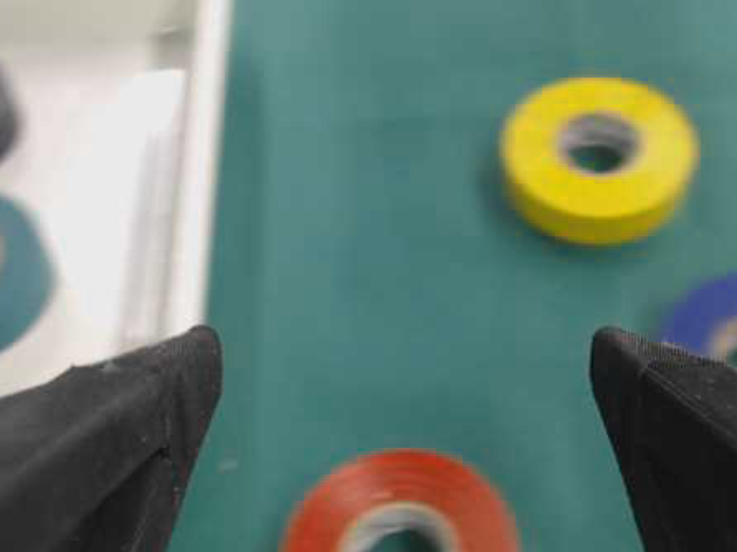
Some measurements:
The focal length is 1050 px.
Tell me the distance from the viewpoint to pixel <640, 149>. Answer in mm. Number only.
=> 424
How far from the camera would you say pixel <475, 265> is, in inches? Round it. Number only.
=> 17
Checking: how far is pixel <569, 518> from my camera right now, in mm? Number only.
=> 356
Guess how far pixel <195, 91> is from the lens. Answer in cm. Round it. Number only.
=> 43
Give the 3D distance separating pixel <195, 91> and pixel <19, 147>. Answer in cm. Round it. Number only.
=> 10
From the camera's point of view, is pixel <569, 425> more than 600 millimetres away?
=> no
